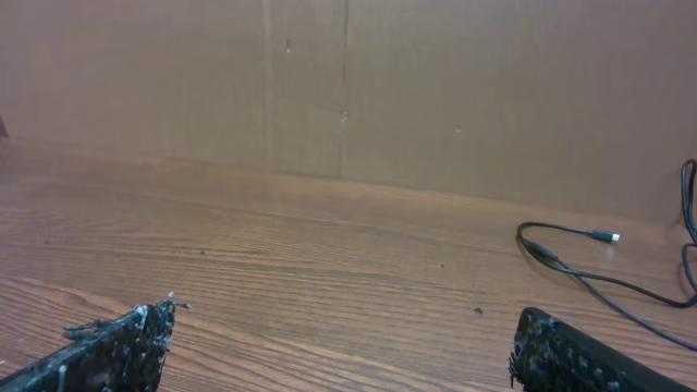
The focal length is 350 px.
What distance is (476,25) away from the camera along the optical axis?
1.674 ft

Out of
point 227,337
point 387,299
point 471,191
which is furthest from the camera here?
point 471,191

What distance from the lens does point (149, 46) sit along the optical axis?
654 mm

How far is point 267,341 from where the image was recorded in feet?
1.042

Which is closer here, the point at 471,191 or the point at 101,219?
the point at 101,219

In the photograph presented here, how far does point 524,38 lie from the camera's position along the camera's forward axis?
0.501 m

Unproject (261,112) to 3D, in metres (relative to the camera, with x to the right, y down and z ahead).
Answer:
(-0.153, -0.150, 0.650)

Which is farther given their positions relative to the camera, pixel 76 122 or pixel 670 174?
pixel 76 122

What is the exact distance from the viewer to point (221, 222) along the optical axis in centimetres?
50.4

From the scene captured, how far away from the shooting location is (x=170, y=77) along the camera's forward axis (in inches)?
26.35

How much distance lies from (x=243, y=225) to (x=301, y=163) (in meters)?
0.210

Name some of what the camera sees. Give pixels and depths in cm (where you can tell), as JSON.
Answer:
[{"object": "brown cardboard wall", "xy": [349, 88], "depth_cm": 59.4}, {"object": "cord", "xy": [570, 270]}]

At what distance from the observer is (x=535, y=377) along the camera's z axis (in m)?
0.086

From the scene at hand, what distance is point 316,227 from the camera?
19.78 inches

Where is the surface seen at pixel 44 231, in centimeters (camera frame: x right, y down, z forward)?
(-40.4, 5.0, 46.9)

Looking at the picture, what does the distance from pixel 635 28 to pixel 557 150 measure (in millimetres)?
181

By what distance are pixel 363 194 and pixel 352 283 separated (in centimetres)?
23.2

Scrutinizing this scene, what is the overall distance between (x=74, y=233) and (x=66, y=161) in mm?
333
